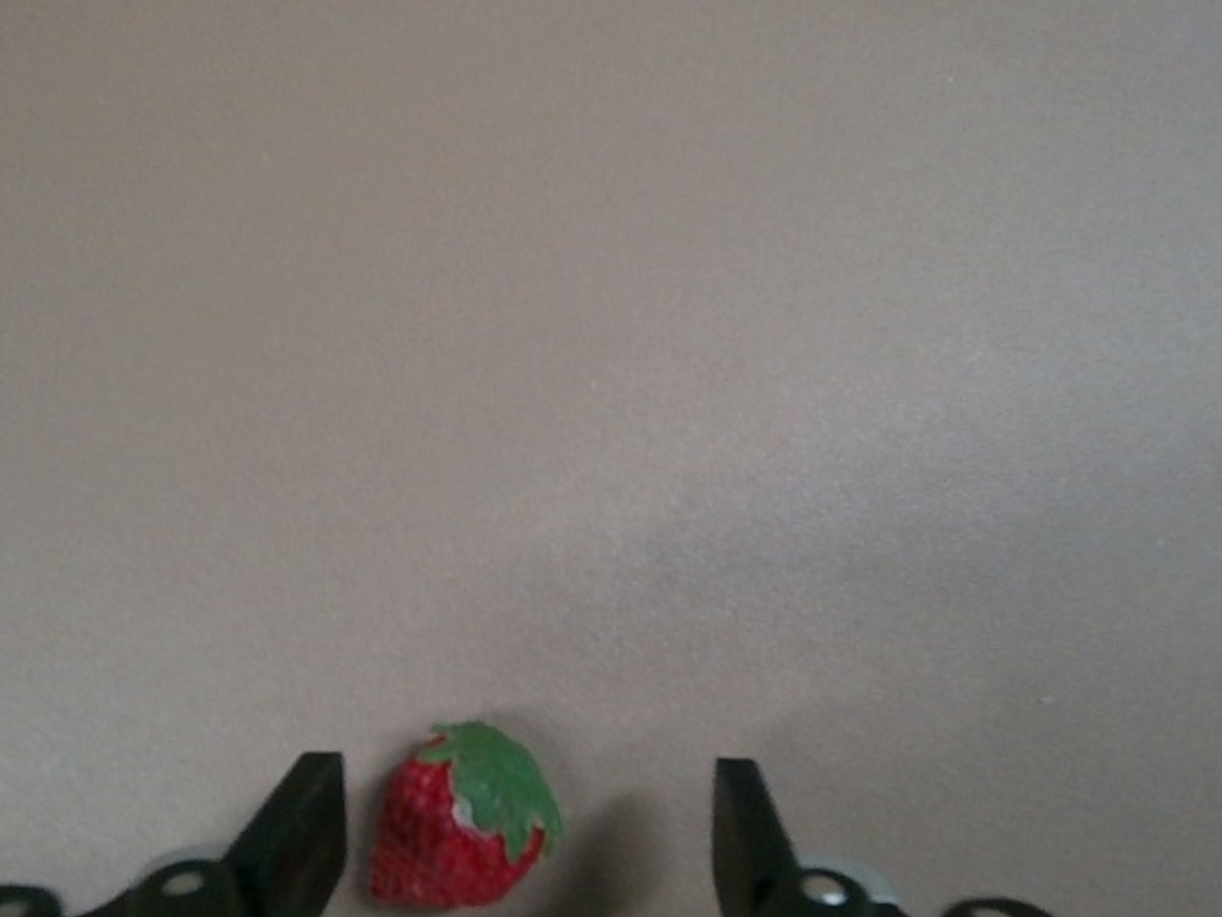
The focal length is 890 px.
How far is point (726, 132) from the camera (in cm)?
22.3
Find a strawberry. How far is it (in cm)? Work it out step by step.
Location: (472, 814)
Opposite edges: (466, 722), (466, 904)
Size in the image = 904 - 722 = 182 px
Actual size ≈ 3.1 cm
Depth = focal length * actual size / size in the image = 890 * 3.1 / 182 = 15.2 cm
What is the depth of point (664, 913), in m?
0.175
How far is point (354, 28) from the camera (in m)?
0.215
